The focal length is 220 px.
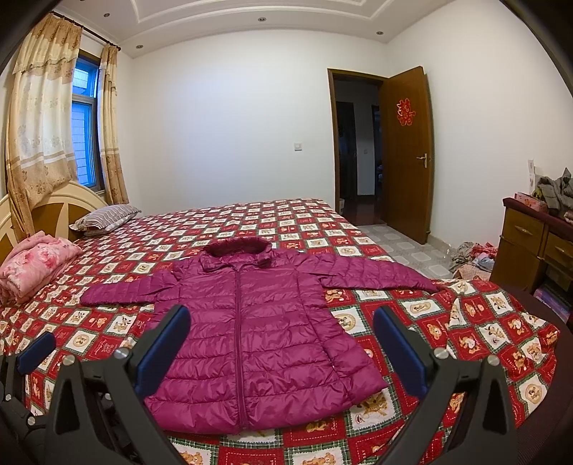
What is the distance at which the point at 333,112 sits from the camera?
6.899ft

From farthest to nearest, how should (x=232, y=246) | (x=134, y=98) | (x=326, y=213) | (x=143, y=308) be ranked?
(x=134, y=98) → (x=326, y=213) → (x=232, y=246) → (x=143, y=308)

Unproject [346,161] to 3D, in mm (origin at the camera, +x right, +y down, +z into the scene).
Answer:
(1145, -1474, 3552)

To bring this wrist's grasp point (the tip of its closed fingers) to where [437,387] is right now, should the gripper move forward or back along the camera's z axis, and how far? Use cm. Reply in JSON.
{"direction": "back", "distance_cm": 7.4}

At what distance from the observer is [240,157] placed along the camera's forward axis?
2.186m

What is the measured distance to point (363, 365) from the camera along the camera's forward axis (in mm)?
257

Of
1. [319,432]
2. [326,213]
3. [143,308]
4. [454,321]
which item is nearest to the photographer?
[319,432]

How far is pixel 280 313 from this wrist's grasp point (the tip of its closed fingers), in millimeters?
254

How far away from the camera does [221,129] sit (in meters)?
2.051

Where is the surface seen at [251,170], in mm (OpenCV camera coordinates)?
(-304, -809, 2253)

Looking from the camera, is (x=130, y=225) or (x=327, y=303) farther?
(x=130, y=225)

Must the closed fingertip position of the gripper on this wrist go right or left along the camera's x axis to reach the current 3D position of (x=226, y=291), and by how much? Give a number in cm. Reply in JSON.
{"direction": "left", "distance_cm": 11.3}

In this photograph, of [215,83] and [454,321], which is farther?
[215,83]

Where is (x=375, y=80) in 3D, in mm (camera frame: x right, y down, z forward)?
(1167, -2032, 1954)

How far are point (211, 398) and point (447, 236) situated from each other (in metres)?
2.325

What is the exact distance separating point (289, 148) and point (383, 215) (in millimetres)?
1575

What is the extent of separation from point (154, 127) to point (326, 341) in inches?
102.12

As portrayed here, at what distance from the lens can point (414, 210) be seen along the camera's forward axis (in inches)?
84.22

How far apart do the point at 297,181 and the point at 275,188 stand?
26.0 centimetres

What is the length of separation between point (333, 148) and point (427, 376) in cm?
254.0

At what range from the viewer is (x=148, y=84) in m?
1.681

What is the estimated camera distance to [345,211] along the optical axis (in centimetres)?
329.7

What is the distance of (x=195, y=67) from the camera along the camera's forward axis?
1.721 meters

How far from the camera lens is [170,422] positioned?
0.586 ft

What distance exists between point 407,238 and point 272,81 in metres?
2.338

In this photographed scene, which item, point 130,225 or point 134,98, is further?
point 134,98

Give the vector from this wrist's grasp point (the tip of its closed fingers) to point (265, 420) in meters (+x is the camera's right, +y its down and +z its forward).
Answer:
(-0.018, 0.159, 0.063)
